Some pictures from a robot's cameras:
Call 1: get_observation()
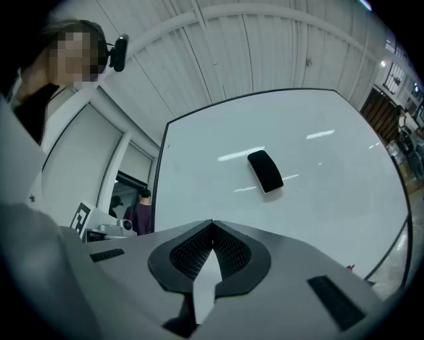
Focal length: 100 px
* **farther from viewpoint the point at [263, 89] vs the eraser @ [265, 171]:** point at [263, 89]
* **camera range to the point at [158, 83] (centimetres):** 103.5
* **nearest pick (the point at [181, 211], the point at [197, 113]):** point at [181, 211]
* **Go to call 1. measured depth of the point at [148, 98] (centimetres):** 114.2
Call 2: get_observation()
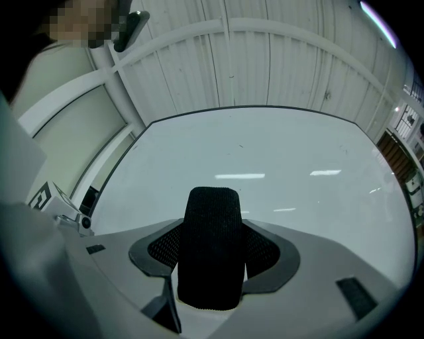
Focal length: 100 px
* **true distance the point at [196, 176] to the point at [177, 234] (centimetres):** 11.5
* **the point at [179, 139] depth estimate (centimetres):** 28.4
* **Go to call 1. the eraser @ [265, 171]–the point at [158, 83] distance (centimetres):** 168.7
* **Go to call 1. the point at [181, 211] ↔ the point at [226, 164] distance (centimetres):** 19.5
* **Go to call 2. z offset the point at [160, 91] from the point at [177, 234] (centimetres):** 104.2
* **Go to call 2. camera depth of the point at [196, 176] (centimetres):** 18.6
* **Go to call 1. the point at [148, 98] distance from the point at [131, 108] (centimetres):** 30.0
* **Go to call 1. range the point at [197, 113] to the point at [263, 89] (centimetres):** 153.5
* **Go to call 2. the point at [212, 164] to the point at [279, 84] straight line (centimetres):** 166.3
